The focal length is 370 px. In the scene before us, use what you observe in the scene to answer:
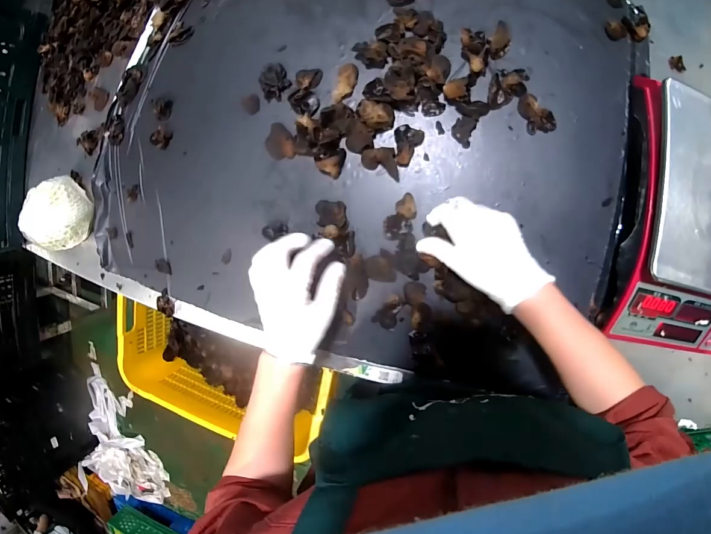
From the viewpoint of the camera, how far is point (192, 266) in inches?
19.18

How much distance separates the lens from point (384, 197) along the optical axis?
418mm

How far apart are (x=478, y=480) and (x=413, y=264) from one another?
10.34 inches

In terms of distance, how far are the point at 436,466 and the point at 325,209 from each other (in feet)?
0.98

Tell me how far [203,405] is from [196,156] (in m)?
0.69

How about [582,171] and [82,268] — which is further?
[82,268]

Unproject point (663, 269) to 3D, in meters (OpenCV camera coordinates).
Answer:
(0.301, 0.003, 0.272)

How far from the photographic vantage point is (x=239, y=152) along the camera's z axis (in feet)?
1.47

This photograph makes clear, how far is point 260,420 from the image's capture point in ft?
1.17

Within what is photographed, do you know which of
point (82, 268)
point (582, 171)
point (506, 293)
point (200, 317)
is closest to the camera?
point (506, 293)

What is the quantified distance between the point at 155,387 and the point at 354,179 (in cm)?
81.6

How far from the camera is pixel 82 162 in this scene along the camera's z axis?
524mm

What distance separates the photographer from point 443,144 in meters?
0.40

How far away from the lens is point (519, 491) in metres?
0.19

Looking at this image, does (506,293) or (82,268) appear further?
(82,268)

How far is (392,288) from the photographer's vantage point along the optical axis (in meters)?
0.43

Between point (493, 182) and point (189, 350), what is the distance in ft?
3.03

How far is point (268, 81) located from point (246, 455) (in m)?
0.43

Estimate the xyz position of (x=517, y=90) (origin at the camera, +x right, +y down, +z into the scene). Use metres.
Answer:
(0.187, -0.207, 0.367)

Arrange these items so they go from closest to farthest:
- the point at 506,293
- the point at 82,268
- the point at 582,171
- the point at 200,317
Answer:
the point at 506,293
the point at 582,171
the point at 200,317
the point at 82,268

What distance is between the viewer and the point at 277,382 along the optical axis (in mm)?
361

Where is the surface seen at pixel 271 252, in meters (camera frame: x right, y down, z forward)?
(-0.085, -0.014, 0.367)

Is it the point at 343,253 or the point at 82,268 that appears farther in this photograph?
the point at 82,268
